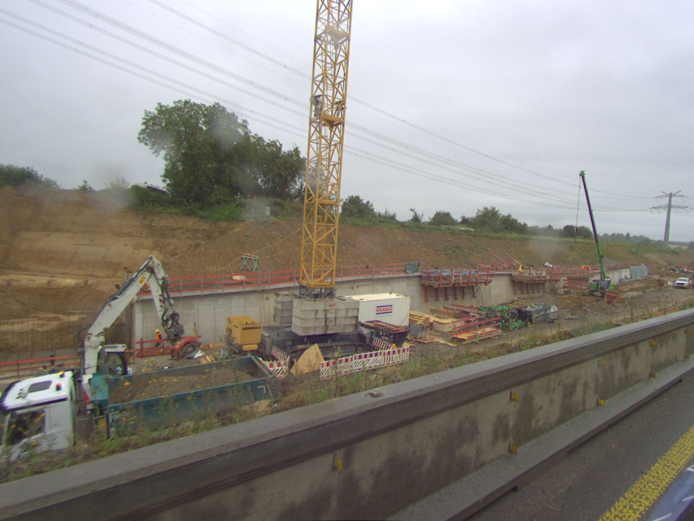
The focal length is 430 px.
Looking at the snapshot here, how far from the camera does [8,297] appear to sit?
127 ft

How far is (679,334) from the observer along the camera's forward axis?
17.6 feet

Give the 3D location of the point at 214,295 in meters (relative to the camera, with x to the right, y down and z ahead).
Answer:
(-10.49, 2.69, 34.40)

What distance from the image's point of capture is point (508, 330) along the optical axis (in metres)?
36.9

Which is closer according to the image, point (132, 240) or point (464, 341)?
point (464, 341)

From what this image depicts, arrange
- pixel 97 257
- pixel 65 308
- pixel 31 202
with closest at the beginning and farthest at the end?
pixel 65 308
pixel 97 257
pixel 31 202

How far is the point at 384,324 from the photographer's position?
3021cm

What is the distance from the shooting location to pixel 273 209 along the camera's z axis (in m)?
52.0

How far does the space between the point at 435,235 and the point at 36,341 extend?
50.5 m

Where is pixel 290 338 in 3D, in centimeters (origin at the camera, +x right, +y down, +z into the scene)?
(-341, 454, 2616)

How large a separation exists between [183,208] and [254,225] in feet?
37.9

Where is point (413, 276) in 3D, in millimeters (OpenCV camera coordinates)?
(7487, 1785, 48383)

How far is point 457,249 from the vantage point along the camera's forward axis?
6341 centimetres

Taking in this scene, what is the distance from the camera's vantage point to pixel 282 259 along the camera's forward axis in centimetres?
4345

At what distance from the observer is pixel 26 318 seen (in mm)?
36087

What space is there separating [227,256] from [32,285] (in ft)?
60.3

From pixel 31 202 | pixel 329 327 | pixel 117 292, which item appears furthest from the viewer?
pixel 31 202

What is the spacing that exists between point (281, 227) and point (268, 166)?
25.5m

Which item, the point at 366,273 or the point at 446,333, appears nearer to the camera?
the point at 446,333

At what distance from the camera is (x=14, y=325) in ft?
111

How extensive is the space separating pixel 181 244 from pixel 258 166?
22.8m

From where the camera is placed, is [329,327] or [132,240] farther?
[132,240]

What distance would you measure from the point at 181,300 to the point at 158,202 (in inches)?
1098
